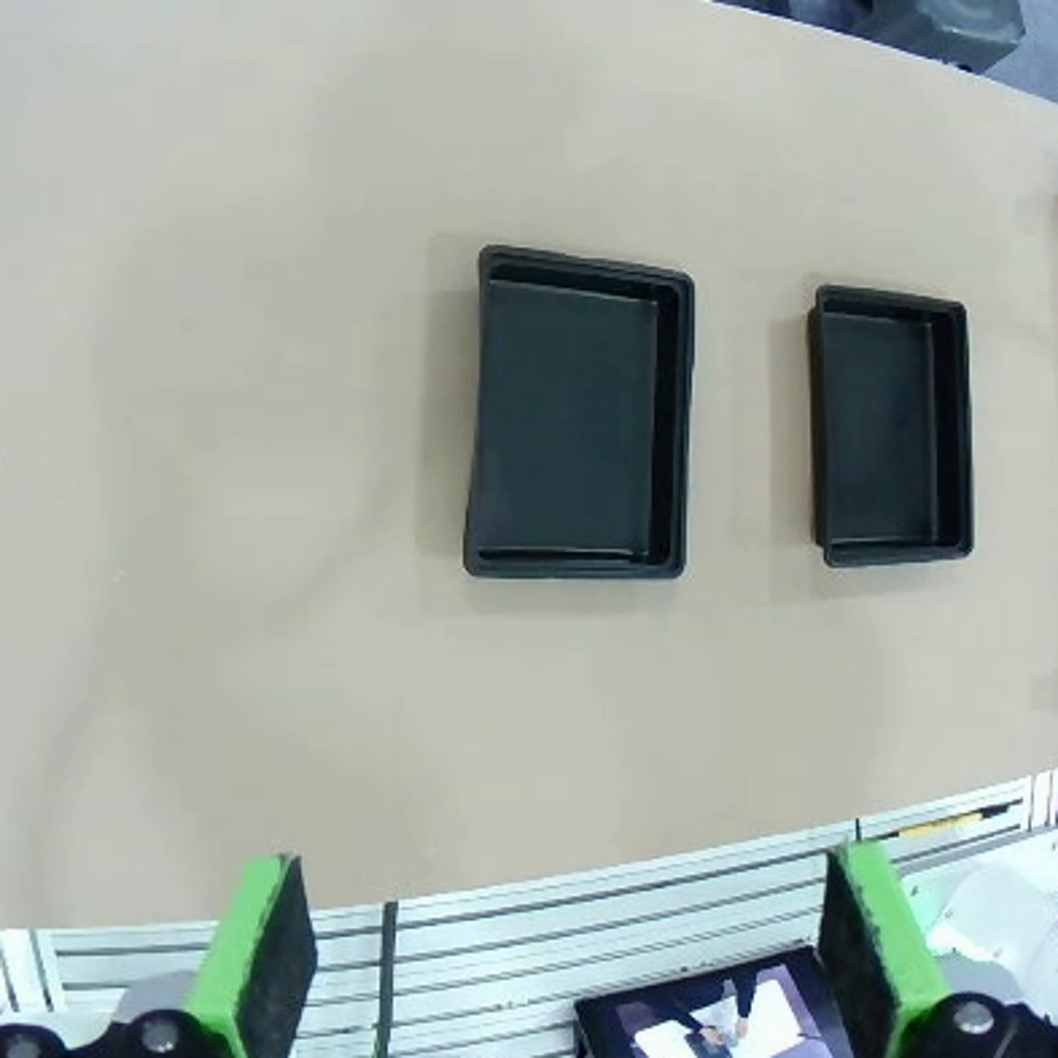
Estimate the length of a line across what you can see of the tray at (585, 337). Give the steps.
True size ≈ 12.9 cm
Edges: (477, 410), (686, 422)
Size in pixels = √((686 − 477)² + (422 − 410)²) = 209 px
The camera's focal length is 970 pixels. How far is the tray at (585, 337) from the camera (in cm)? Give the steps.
Distance = focal length × true size / size in pixels = 970 × 12.9 / 209 = 59.9 cm
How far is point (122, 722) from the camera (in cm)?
51.0
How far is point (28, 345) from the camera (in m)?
0.47
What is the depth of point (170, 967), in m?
0.65
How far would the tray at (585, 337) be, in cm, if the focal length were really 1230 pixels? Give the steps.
Distance = focal length × true size / size in pixels = 1230 × 12.9 / 209 = 75.9 cm
